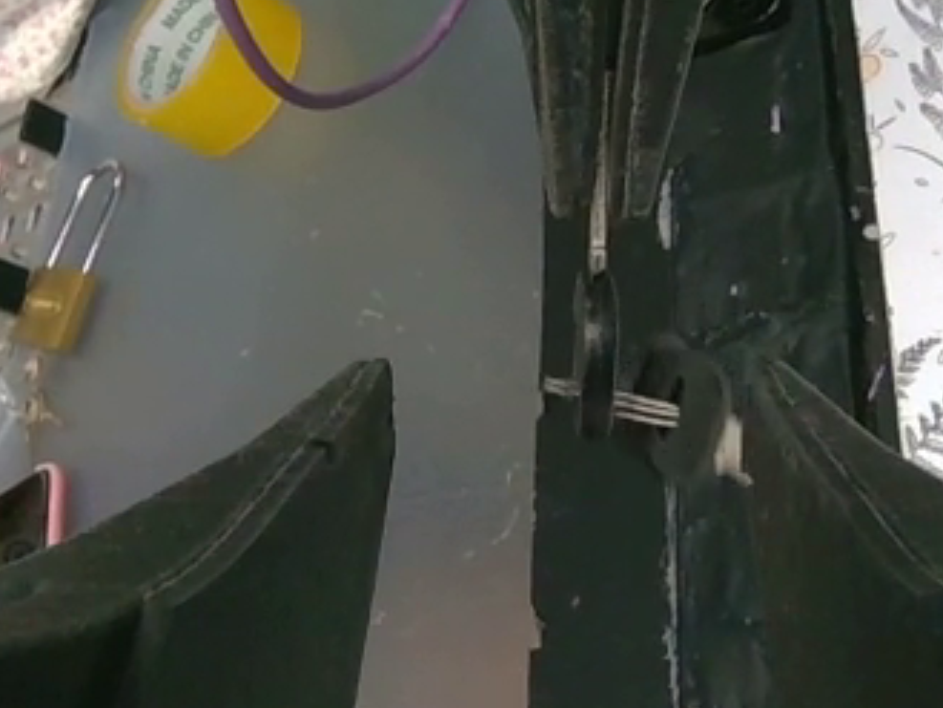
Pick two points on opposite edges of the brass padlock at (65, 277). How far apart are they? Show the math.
Real size ≈ 11.1 cm
Endpoints: (42, 348), (101, 168)
Size in the image = √((101 − 42)² + (348 − 168)²) = 189 px
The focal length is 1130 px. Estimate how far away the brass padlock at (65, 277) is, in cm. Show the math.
Distance = focal length × real size ÷ size in the image = 1130 × 11.1 ÷ 189 = 66.4 cm
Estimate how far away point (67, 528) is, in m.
0.553
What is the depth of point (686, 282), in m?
0.396
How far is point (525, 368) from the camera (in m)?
0.423
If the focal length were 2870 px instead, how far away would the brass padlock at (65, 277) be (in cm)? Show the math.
Distance = focal length × real size ÷ size in the image = 2870 × 11.1 ÷ 189 = 168.6 cm
